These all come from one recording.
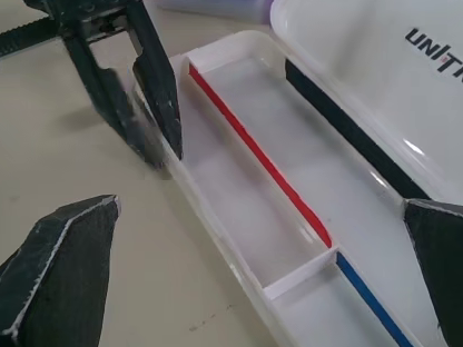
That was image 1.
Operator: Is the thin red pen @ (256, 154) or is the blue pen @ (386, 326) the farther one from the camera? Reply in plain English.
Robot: It's the thin red pen.
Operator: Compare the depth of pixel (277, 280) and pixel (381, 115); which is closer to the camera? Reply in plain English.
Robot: It's pixel (277, 280).
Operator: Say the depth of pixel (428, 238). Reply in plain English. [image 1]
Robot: The camera is 9.1 centimetres from pixel (428, 238).
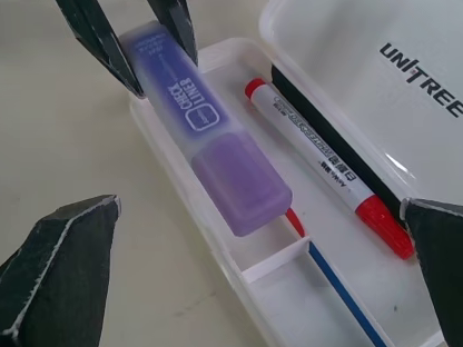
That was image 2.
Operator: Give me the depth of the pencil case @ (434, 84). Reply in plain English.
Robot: Approximately 20.5 centimetres.
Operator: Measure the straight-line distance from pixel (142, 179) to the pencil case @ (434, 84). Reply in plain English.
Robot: approx 15.1 centimetres
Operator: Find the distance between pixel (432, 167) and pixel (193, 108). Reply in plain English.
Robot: Around 11.7 centimetres, point to point.
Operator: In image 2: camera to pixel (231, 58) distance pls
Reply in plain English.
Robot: Approximately 27.9 centimetres.
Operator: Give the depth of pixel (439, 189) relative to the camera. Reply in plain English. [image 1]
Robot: Close to 19.2 centimetres.
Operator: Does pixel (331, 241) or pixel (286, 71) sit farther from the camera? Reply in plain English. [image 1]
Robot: Pixel (286, 71) is the more distant one.
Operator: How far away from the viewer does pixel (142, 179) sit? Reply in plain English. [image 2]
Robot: The camera is 23.3 centimetres from pixel (142, 179).
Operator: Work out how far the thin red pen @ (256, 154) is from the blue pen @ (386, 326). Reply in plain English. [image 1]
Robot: It comes to 9.3 centimetres.
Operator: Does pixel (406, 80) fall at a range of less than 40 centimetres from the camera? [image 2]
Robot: yes
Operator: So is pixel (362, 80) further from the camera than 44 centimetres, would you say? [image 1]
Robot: no
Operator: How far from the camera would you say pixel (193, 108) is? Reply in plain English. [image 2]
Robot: 17.7 centimetres from the camera.
